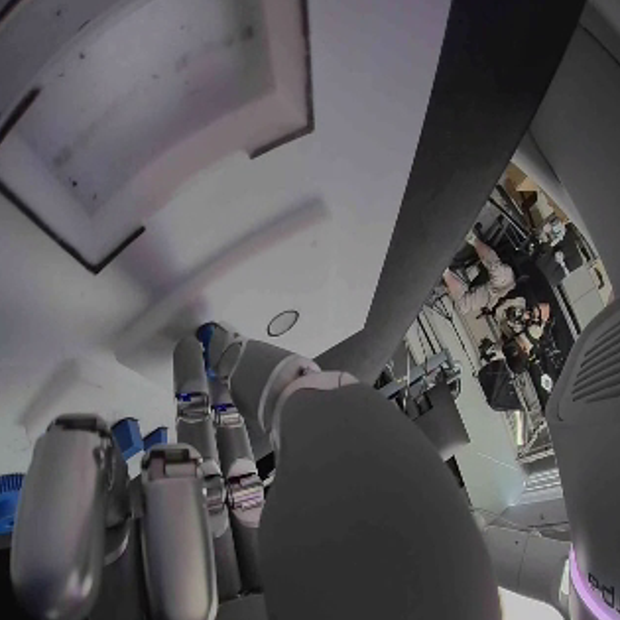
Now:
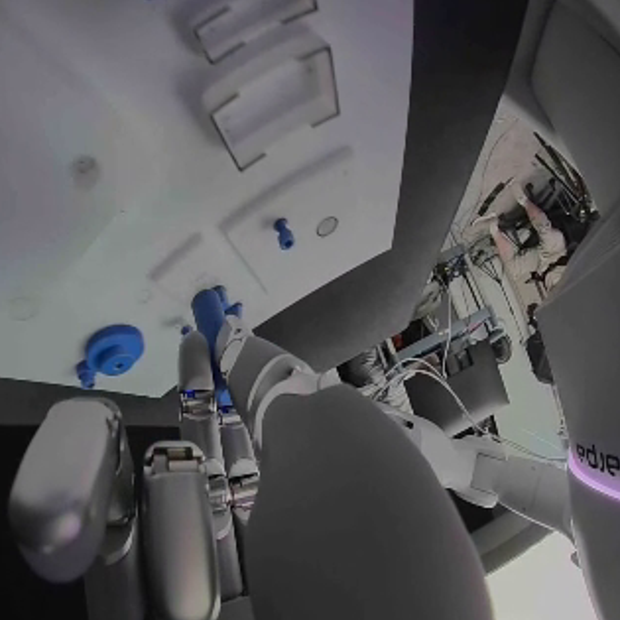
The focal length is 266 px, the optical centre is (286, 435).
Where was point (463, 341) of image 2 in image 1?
[421, 385]
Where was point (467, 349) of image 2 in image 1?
[425, 393]
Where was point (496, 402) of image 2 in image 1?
[457, 441]
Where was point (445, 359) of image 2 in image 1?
[405, 404]
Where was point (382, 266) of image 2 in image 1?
[350, 347]
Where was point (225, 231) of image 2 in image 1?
[119, 352]
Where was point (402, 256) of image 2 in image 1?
[374, 333]
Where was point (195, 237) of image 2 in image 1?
[73, 367]
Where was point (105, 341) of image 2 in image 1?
out of view
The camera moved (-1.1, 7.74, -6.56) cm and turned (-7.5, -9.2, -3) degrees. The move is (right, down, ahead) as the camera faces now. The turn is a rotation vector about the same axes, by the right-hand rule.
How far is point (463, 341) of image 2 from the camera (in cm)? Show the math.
Same point in image 1: (421, 385)
Lens distortion: too large to triangulate
Depth by eye ≈ 127.6 cm
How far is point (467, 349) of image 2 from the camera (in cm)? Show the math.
Same point in image 1: (425, 393)
Lens distortion: too large to triangulate
Depth by eye ≈ 125.3 cm
